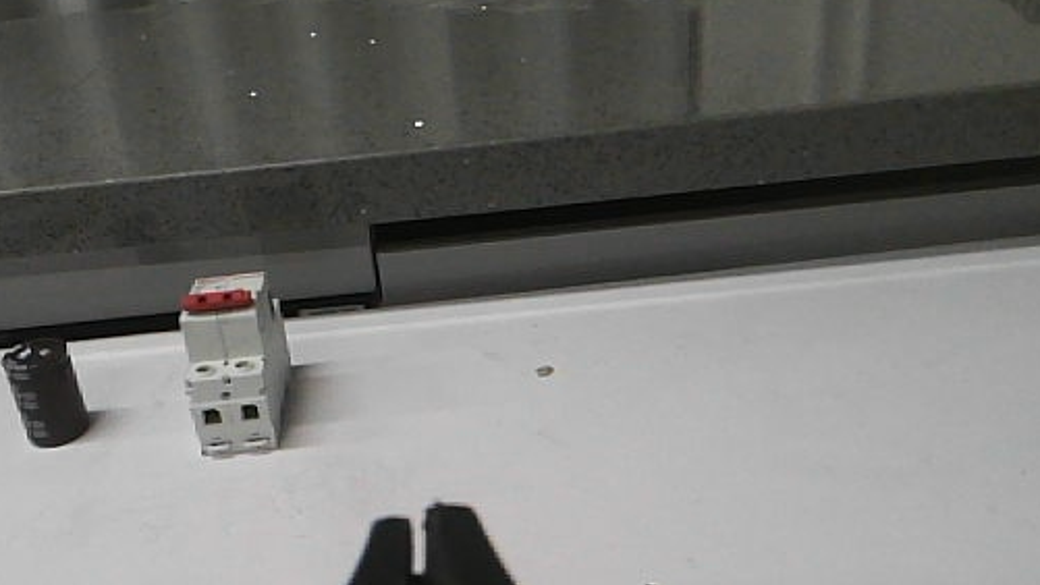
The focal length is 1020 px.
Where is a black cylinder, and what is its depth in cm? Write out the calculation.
Pixel: (40, 372)
Edges: (29, 341), (63, 443)
Size in the image = sqrt((63 - 29)^2 + (443 - 341)^2) = 108 px
Physical size: about 5.2 cm
Depth = focal length * physical size / size in the image = 1020 * 5.2 / 108 = 49.1 cm
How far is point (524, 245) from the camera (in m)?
0.584
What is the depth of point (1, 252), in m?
0.561
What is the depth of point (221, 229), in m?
0.559
